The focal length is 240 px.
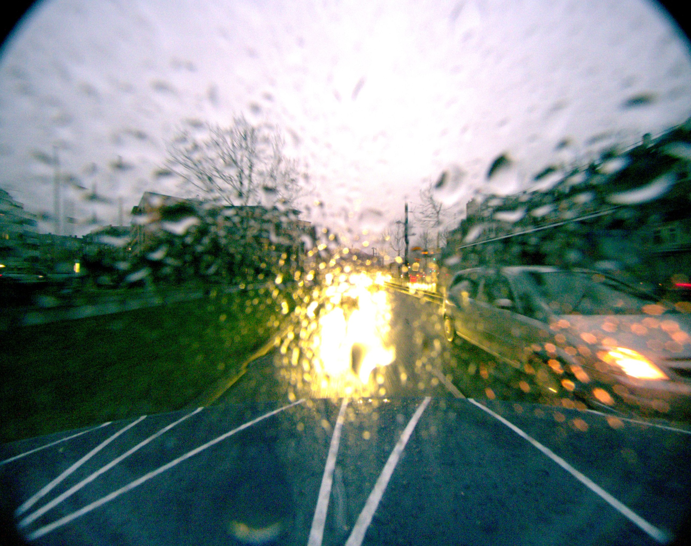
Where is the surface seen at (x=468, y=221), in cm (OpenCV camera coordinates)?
(1440, -641, 2879)

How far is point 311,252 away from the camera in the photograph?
19.9 m

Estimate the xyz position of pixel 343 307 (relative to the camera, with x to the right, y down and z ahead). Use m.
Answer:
(-0.18, 1.58, 12.09)

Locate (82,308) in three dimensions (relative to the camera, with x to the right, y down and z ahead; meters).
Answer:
(-10.16, 1.26, 9.32)

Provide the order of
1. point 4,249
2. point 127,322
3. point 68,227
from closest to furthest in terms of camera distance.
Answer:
point 127,322 → point 68,227 → point 4,249

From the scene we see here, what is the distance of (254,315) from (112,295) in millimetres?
11132

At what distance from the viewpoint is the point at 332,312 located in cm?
1186

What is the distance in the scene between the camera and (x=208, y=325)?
7088 millimetres

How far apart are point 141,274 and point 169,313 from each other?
15.8 meters

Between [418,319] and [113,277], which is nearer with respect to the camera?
[418,319]

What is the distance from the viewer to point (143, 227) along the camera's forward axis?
55878mm

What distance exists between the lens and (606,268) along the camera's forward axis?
527 centimetres

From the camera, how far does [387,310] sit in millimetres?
10799

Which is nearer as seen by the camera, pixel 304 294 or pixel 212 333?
pixel 212 333

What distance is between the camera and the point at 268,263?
58643 millimetres

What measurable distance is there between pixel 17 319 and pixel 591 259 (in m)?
15.5

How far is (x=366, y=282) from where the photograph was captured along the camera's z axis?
2496cm

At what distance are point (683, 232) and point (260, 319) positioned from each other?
4506 cm

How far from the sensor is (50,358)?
168 inches

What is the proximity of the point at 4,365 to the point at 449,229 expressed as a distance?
141 ft

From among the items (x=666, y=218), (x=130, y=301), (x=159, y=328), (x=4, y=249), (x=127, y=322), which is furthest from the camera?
(x=4, y=249)

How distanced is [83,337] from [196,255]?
25.8m

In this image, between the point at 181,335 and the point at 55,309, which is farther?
the point at 55,309
